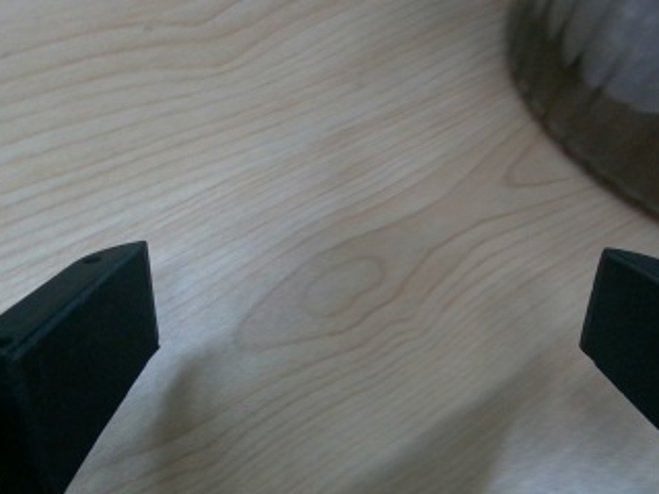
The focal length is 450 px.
Find the depth of the spot at pixel (256,153).
a) 14.0 cm
b) 24.9 cm
c) 4.4 cm
d) 7.9 cm
a

How much distance separates the camera from the spot at pixel (106,451)?
a) 9.5 cm
b) 19.1 cm
a

Say the depth of the spot at pixel (561,315).
a) 22.3 cm
b) 12.1 cm
b

